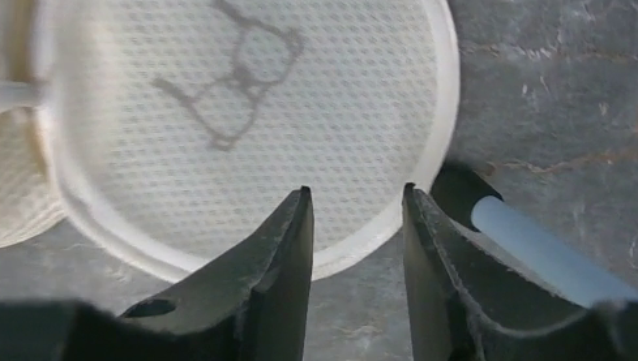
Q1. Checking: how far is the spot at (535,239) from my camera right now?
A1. That's 0.177 meters.

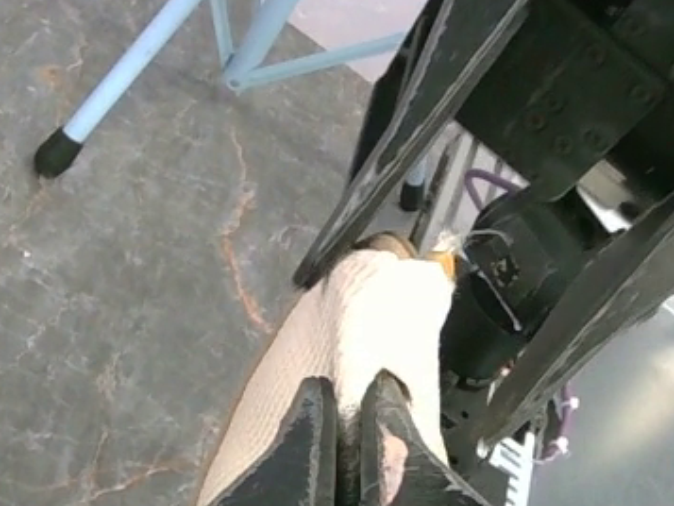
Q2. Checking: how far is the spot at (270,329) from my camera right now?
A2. That's 0.494 meters.

